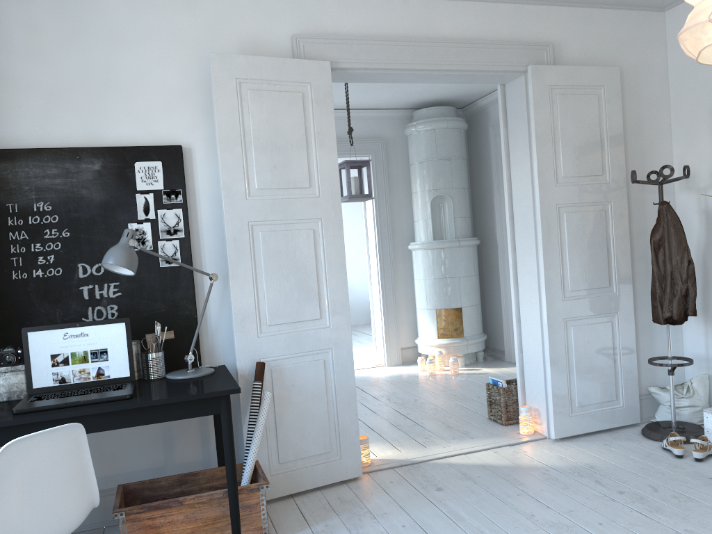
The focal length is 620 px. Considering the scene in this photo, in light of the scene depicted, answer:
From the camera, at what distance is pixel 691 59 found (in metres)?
4.01

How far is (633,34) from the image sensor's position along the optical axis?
4.11 m

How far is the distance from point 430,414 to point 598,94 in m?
2.55

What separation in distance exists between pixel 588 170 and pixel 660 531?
2.19 metres

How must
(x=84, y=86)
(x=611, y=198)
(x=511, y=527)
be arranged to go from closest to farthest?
(x=511, y=527) → (x=84, y=86) → (x=611, y=198)

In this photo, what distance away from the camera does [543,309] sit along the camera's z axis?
152 inches

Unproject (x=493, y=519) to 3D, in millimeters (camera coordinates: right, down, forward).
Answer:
(638, 1122, 2866)

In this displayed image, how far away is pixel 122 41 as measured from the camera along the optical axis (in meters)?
3.14

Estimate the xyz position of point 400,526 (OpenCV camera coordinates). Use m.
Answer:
(0.21, 1.16, 2.87)

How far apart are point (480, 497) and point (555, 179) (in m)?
1.97

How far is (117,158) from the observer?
10.1ft

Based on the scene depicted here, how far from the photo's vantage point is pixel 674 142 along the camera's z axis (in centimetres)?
420

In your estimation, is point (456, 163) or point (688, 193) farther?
point (456, 163)

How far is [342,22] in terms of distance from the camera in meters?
3.49

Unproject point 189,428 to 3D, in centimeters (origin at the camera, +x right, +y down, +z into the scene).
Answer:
(-88, 80, 328)

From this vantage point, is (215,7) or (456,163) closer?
(215,7)

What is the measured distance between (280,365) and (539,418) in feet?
5.99

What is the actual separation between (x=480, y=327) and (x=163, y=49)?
4439 millimetres

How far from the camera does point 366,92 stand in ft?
19.5

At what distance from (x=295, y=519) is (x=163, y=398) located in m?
1.01

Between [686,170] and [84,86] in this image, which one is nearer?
[84,86]

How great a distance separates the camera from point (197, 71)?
326 cm

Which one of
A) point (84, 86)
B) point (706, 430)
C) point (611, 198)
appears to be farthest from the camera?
point (611, 198)
